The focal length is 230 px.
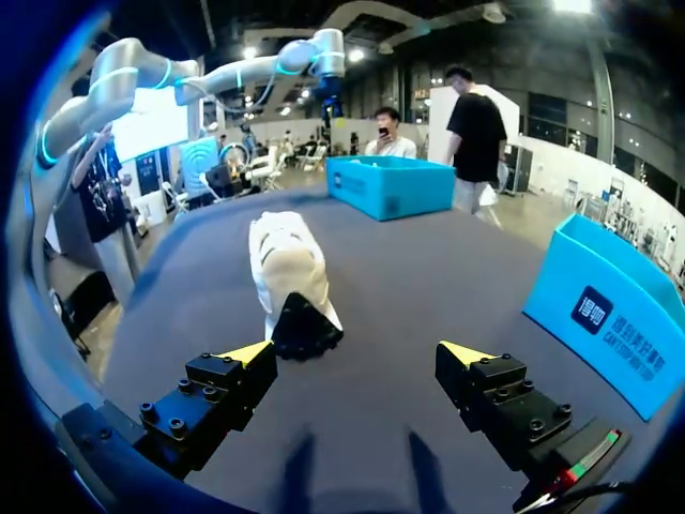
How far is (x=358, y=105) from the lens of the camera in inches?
239.65

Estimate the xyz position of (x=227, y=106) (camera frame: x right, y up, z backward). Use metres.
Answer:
(-3.550, 4.288, -4.275)

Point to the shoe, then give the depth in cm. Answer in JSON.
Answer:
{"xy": [290, 267], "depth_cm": 19.7}

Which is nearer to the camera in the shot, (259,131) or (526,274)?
(526,274)

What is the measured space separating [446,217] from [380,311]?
0.441 meters

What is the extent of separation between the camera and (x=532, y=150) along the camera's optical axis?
14.244ft

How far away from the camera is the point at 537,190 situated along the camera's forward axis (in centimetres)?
485.9

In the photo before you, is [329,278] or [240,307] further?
[329,278]

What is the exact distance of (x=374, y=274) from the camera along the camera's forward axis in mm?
378

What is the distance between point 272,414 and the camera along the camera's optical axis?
0.169 m

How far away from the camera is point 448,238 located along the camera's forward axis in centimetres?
50.1

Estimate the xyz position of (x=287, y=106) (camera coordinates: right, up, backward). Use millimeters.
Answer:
(-2051, 4603, -5214)

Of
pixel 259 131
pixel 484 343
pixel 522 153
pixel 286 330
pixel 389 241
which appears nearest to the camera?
pixel 286 330

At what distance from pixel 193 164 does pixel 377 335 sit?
11.157ft

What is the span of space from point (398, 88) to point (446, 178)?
6923mm

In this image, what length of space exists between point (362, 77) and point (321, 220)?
7709 millimetres

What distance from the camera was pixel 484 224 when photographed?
23.39 inches

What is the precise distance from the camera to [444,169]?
60.8cm
